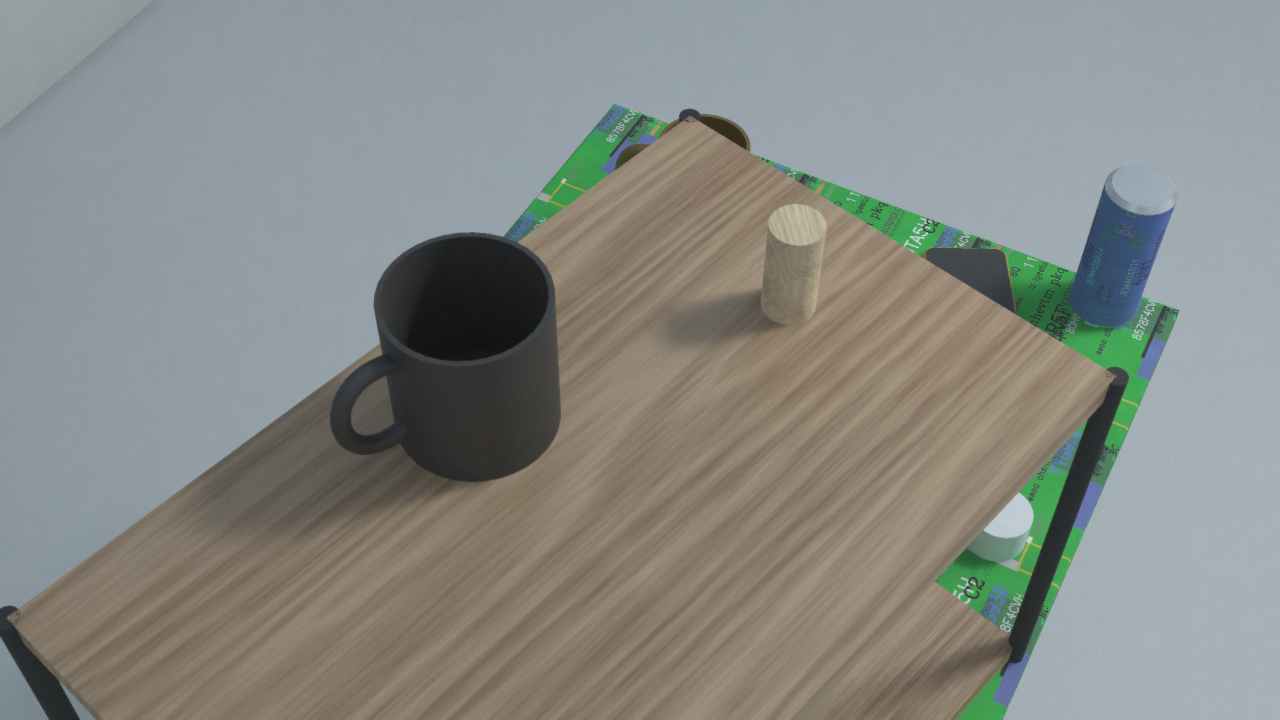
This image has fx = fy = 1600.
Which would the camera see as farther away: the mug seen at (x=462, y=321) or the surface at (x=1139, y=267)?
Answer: surface at (x=1139, y=267)
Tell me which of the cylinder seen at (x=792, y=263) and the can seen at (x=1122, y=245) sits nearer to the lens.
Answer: cylinder
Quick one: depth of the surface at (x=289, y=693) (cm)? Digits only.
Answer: 73
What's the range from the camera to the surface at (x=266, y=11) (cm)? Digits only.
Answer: 289
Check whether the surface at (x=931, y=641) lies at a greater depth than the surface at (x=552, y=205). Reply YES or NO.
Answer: NO.
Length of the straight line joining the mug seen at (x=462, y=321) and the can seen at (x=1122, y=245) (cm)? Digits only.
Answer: 58
